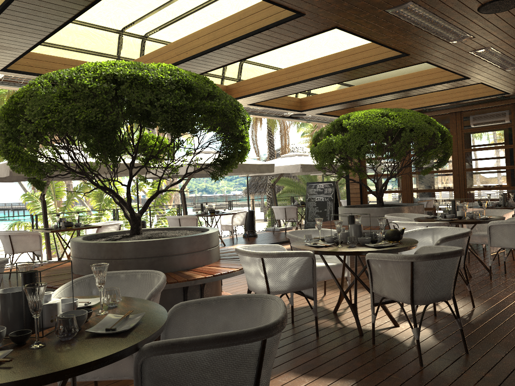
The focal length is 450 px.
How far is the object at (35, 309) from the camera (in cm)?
165.8
